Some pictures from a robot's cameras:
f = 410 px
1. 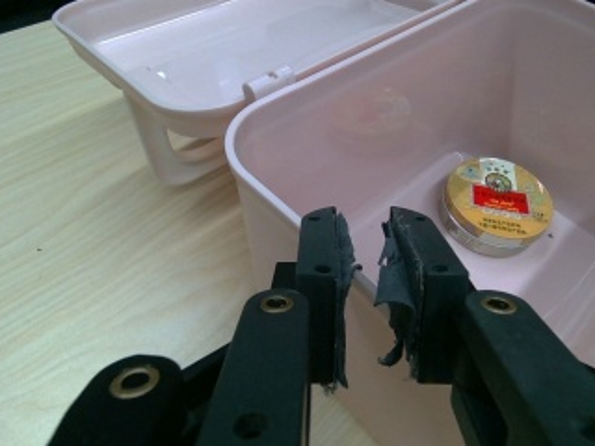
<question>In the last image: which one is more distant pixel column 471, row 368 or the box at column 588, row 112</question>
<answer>the box at column 588, row 112</answer>
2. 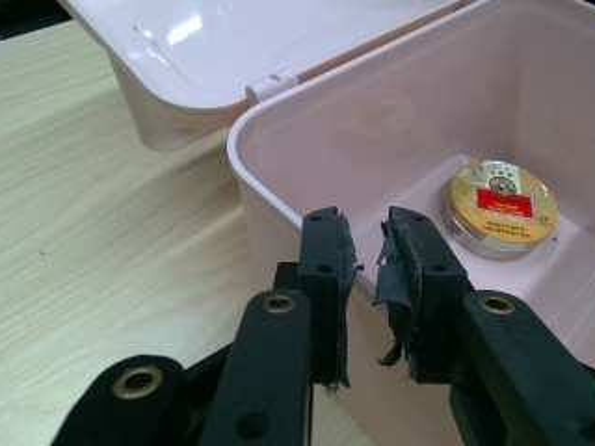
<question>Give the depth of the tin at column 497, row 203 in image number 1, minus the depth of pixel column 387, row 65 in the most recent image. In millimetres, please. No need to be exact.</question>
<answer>68 mm</answer>
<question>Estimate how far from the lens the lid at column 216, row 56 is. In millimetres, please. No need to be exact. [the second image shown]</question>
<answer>241 mm</answer>
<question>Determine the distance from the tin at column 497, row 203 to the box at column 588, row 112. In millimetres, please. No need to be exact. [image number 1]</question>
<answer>75 mm</answer>
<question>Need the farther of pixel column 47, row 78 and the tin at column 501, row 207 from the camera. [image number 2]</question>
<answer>pixel column 47, row 78</answer>
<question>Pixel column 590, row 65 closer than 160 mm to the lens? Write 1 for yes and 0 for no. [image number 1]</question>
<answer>0</answer>
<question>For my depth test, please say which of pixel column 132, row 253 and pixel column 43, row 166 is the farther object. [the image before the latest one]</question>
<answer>pixel column 43, row 166</answer>
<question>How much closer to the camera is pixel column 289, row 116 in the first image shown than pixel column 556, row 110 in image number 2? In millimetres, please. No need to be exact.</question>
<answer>82 mm</answer>
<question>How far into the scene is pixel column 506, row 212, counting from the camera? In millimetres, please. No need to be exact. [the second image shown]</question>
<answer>248 mm</answer>
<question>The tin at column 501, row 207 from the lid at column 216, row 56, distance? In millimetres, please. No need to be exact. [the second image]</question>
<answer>199 mm</answer>
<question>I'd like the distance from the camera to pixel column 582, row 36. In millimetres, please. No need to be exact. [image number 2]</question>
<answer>213 mm</answer>
